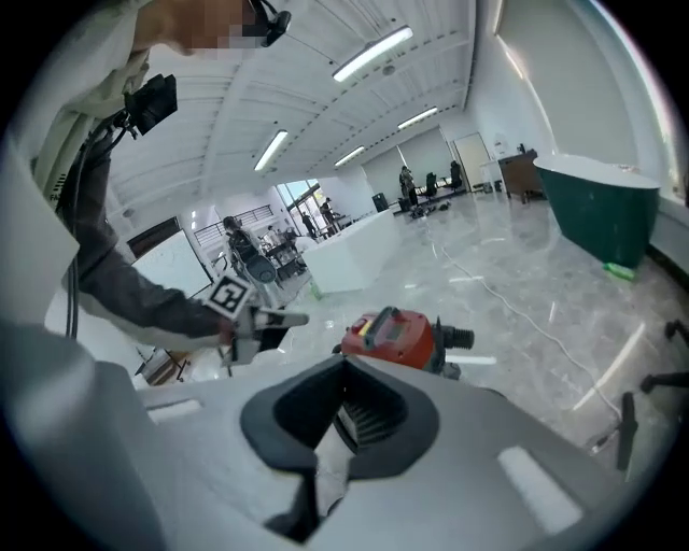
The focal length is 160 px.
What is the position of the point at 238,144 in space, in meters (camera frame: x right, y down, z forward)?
(-1.960, -2.379, 2.191)

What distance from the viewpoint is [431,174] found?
4.753 m

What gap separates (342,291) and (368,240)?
0.649 m

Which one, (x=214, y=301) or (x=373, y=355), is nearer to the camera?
(x=214, y=301)

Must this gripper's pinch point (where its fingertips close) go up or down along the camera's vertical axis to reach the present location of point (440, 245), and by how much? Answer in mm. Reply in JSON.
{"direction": "up", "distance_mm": 384}

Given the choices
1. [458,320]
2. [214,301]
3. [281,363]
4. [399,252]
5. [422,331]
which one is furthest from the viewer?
[399,252]

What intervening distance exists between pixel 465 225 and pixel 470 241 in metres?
0.668

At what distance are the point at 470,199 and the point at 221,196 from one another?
6112mm

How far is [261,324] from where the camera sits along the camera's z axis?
10.40 inches

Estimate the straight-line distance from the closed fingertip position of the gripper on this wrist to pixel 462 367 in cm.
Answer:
77.2

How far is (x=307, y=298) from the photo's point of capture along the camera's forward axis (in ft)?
7.104

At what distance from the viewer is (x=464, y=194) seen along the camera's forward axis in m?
4.241

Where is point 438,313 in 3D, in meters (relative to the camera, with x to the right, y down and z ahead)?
(0.578, 0.247, 0.906)

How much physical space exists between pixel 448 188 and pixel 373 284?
5.452 metres

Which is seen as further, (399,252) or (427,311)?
(399,252)

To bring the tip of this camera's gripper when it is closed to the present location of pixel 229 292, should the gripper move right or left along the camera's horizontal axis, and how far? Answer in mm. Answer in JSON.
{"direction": "left", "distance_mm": 184}

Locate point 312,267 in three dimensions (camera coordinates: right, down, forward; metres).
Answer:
(-0.389, -0.076, 1.931)

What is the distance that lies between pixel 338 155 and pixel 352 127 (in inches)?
55.92

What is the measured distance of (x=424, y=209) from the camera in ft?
12.584

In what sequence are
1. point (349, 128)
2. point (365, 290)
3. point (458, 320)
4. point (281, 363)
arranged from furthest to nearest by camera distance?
point (349, 128) > point (365, 290) > point (281, 363) > point (458, 320)

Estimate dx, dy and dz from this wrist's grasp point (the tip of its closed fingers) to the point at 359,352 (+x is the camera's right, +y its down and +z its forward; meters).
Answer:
(0.044, 0.156, 0.297)

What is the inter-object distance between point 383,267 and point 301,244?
7.688ft

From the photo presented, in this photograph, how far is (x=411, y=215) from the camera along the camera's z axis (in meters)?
3.963

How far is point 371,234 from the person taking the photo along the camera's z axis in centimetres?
185.1

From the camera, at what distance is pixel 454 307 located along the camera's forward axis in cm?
88.1

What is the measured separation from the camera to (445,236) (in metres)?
1.938
